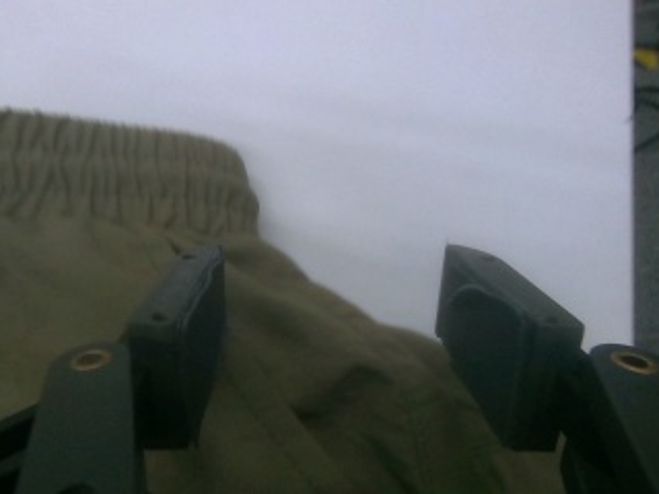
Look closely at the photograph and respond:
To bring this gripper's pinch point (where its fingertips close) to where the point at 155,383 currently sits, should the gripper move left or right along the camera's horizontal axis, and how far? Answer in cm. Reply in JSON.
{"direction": "left", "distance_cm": 2.7}

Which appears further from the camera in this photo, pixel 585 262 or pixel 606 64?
pixel 606 64

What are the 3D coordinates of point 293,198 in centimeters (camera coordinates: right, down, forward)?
(-1.6, -2.1, 19.1)

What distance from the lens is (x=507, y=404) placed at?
0.255 ft

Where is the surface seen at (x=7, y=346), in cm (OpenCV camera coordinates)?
(-10.4, 3.2, 13.5)

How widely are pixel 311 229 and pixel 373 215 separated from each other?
1.05 inches

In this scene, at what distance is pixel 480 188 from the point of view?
0.197 m

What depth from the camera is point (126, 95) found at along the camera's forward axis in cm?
20.6

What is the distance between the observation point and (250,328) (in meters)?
0.139

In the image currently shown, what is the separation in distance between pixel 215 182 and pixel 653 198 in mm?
1096

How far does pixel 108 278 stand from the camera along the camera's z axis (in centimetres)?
14.8

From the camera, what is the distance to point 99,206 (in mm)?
164

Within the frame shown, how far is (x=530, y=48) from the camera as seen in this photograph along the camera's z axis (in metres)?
0.226

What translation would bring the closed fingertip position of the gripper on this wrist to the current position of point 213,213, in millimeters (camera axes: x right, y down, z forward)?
(-44, -19, 54)

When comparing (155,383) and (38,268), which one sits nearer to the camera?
(155,383)

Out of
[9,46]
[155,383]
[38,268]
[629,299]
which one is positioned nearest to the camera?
[155,383]

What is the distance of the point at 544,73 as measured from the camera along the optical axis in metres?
0.221

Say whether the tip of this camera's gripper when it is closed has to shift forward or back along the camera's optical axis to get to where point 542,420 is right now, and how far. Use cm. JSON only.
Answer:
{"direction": "back", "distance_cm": 3.7}

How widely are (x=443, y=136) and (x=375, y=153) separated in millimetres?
32

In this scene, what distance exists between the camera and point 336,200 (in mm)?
192

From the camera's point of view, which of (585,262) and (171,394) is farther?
(585,262)

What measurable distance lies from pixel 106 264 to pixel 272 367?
71 mm

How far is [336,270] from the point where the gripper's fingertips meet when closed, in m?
0.068

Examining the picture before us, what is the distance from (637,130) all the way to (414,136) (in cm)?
108.4

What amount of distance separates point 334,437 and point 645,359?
0.266 ft

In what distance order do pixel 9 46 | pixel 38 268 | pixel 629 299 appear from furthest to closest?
pixel 9 46, pixel 629 299, pixel 38 268

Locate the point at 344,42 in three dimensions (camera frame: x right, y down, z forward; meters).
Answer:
(0.007, -0.102, 0.224)
